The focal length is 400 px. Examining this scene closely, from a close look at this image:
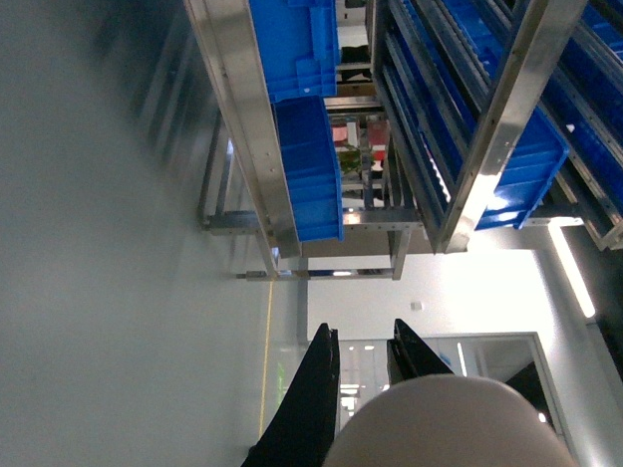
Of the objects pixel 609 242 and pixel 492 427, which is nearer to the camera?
pixel 492 427

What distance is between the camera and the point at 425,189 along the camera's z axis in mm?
1410

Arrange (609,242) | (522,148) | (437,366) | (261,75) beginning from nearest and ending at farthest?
(437,366) → (261,75) → (522,148) → (609,242)

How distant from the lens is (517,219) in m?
1.213

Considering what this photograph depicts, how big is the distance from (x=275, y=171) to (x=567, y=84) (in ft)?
3.704

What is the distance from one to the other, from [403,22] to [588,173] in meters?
0.846

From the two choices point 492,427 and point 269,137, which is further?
point 269,137

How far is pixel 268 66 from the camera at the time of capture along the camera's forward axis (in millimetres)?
818

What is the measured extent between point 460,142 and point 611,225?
663mm

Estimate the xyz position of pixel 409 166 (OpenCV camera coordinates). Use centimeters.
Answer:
(37.1, -25.1, 151.4)

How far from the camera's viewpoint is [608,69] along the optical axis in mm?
1206

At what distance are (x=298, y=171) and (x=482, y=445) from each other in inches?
41.37

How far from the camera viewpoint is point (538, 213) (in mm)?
1378

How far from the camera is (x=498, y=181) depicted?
3.392 feet

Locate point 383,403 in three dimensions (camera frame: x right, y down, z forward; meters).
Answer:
(0.014, 0.034, 0.078)

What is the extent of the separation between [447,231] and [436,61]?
0.587 m

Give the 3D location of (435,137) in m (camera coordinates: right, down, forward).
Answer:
(0.399, -0.307, 1.286)

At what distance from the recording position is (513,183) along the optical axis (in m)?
1.068

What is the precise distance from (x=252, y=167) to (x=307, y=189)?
0.650 ft

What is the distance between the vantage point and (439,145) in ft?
4.137

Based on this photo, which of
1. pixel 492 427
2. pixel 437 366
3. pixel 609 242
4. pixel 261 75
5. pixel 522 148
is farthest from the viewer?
pixel 609 242

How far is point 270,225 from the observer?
3.920 ft

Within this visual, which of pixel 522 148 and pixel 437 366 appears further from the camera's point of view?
pixel 522 148
